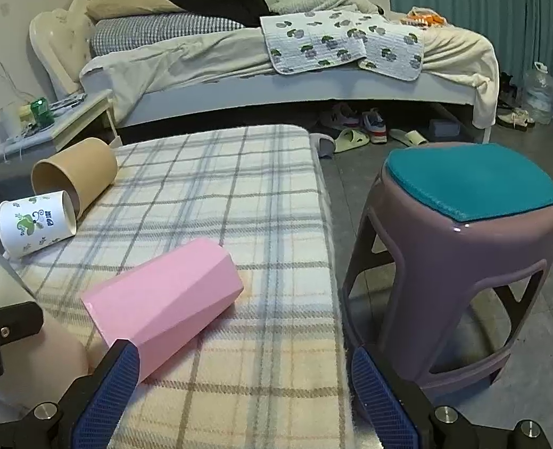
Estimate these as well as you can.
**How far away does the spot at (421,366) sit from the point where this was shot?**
About 0.465 meters

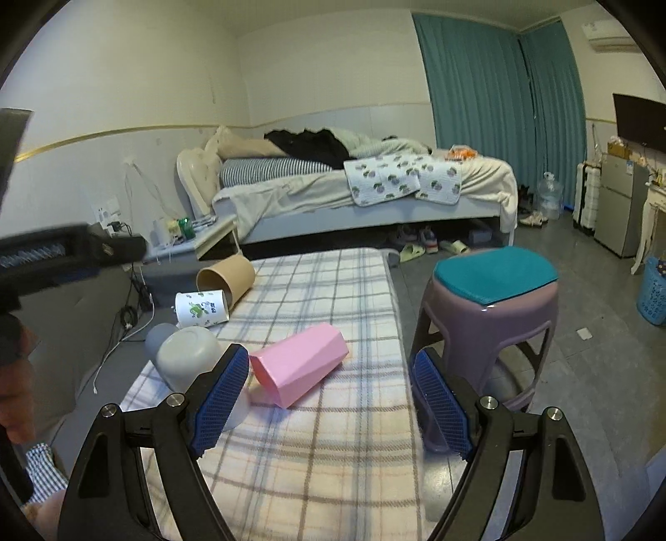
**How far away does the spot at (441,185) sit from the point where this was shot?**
About 1.311 meters

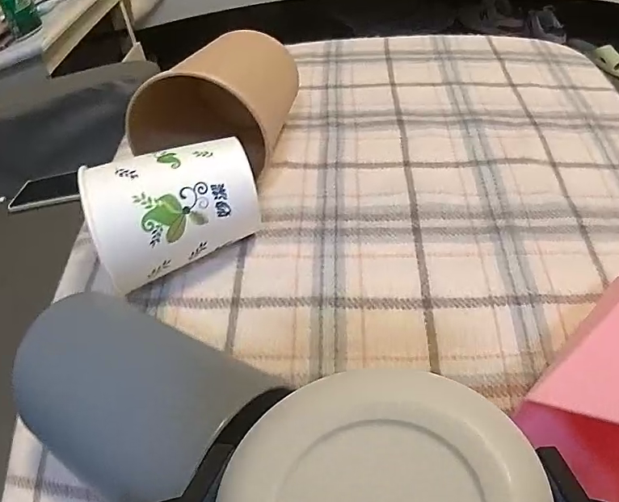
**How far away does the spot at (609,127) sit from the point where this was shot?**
About 0.302 meters

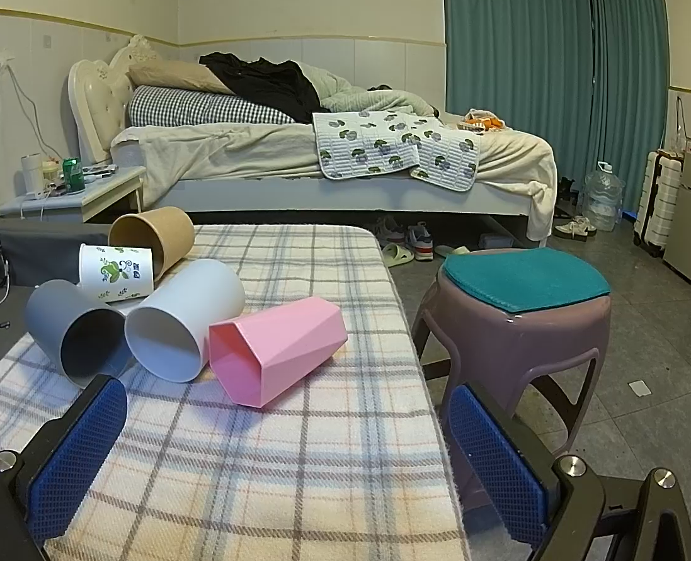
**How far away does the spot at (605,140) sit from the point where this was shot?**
About 2.857 meters

